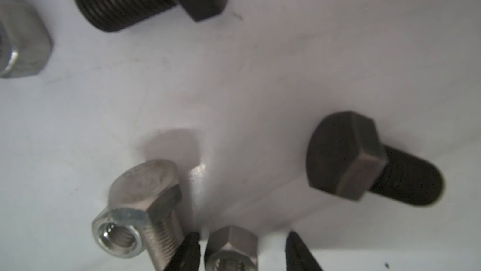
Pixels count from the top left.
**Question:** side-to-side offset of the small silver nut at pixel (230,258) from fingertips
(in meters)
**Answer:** Left by 0.005 meters

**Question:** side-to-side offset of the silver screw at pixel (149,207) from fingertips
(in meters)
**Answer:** Left by 0.031 meters

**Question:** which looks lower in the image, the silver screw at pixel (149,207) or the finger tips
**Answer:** The finger tips

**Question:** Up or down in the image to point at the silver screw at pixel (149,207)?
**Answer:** Up

